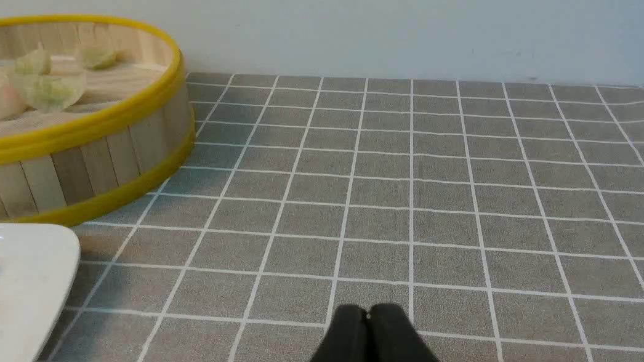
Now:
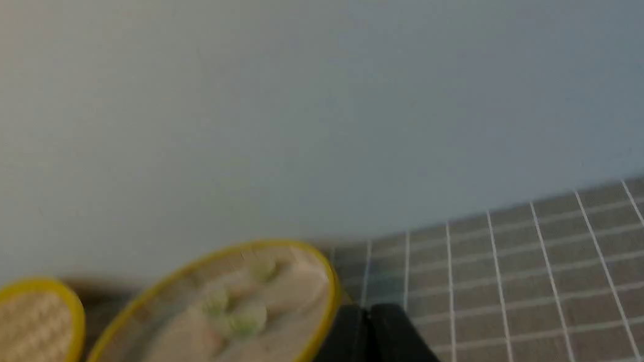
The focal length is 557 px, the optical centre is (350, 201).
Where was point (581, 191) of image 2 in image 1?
[462, 82]
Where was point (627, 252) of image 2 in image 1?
[490, 134]
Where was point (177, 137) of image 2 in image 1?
out of view
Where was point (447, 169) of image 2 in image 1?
[341, 12]
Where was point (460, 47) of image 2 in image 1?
out of view
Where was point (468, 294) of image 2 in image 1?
[323, 134]
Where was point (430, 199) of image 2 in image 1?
[312, 44]
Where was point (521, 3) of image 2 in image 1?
out of view
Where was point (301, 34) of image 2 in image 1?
out of view
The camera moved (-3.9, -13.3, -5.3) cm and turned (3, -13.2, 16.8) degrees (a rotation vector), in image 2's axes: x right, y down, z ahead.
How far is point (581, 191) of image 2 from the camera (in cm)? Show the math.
Same point in image 1: (462, 82)
Lens distortion: small
With the camera's turn undone = (462, 82) rotated by (-3, 13.2, -16.8) degrees = (562, 57)
Parallax in y = 57 − 191 = -134 px
Pixels from centre = 57 − 201 = -144 px
Depth = (focal length × move down − pixels from centre × move ahead) / parallax = (557 × (-13.3) − (-144) × (-5.3)) / (-134) = (-7408.1 − 763.2) / (-134) = -8171.3 / (-134) = 61.0 cm
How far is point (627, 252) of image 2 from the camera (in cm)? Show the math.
Same point in image 1: (490, 134)
Lens distortion: small
With the camera's turn undone = (490, 134) rotated by (-3, 13.2, -16.8) degrees = (610, 99)
Parallax in y = 99 − 252 = -153 px
Pixels from centre = 99 − 201 = -102 px
Depth = (focal length × move down − pixels from centre × move ahead) / parallax = (557 × (-13.3) − (-102) × (-5.3)) / (-153) = (-7408.1 − 540.6) / (-153) = -7948.7 / (-153) = 52.0 cm
